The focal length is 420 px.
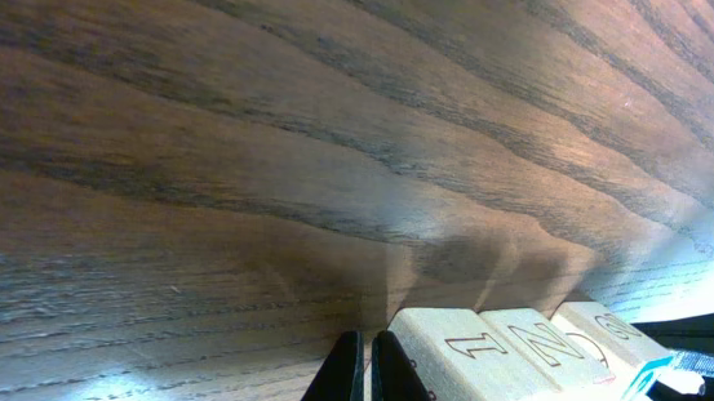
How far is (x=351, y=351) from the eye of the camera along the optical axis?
0.08 metres

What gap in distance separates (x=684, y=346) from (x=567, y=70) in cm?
13.2

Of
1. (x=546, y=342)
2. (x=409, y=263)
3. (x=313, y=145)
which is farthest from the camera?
(x=546, y=342)

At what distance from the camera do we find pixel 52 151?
0.05 meters

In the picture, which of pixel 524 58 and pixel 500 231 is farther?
pixel 500 231

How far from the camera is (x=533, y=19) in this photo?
0.08 m

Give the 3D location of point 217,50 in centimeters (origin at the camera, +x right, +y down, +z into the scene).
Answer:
(-1.8, -2.0, 5.5)

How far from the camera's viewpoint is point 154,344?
71 millimetres

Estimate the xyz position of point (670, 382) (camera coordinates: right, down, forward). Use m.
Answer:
(0.138, 0.080, 0.179)

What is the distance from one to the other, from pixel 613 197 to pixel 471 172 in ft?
0.23

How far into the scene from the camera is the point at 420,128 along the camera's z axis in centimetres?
7.8

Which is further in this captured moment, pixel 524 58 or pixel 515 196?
pixel 515 196

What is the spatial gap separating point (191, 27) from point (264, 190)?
26mm

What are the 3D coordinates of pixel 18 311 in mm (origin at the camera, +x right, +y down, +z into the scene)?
(-46, 15, 57)

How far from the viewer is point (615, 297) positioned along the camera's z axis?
174 mm

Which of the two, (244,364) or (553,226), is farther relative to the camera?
(553,226)

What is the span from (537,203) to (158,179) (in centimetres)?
9.2

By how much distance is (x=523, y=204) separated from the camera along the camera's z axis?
10.7 centimetres

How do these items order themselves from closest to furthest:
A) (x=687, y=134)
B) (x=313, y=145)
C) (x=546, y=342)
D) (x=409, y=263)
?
(x=313, y=145) < (x=409, y=263) < (x=546, y=342) < (x=687, y=134)

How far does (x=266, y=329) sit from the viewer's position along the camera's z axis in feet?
0.27

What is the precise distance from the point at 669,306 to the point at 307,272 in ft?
0.78

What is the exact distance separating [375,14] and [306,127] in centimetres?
2.0

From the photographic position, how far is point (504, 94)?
8.5cm
